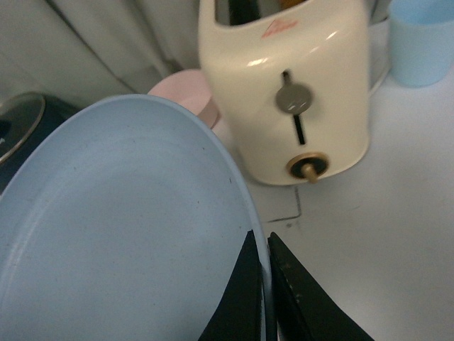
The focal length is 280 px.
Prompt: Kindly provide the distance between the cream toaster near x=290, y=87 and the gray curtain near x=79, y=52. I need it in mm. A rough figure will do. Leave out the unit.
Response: 352

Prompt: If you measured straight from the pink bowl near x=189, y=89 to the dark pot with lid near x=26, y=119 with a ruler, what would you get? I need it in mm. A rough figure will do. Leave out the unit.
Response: 244

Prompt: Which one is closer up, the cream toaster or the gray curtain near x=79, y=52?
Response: cream toaster

